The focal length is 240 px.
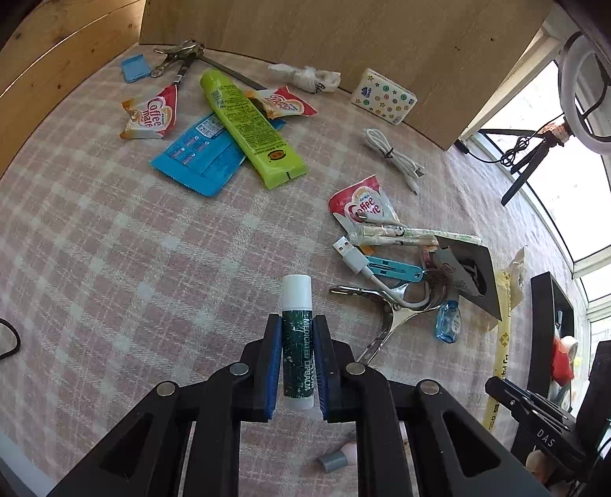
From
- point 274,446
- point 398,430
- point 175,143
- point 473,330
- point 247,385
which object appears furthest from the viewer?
point 473,330

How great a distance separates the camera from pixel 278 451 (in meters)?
0.12

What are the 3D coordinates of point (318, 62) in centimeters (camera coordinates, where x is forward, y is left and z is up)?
(25.4, -2.0, 25.0)

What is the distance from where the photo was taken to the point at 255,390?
6.6cm

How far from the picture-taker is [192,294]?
0.14 meters

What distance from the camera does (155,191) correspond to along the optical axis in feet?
0.52

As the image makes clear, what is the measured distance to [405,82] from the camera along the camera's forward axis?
248mm

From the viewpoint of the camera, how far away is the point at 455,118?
0.26 metres

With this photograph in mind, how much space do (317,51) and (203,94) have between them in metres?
0.16

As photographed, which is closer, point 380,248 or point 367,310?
point 367,310

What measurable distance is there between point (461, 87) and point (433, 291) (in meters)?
0.28

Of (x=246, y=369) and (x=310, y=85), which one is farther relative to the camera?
(x=310, y=85)

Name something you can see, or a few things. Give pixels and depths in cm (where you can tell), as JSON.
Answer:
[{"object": "tissue pack", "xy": [382, 97], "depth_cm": 25.0}, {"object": "pink checked cloth", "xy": [125, 267], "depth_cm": 13.2}, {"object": "green tube", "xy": [251, 125], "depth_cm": 19.3}, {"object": "blue packet", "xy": [199, 157], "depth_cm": 17.4}, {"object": "white cable", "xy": [391, 159]}, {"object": "wooden panel", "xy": [341, 39]}]

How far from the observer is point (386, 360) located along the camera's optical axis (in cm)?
16.7

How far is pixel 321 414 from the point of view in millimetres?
138

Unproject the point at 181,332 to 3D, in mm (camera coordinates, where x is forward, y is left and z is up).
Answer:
(131, 78, -52)

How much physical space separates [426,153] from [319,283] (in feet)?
0.82

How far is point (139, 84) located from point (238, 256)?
0.26 meters
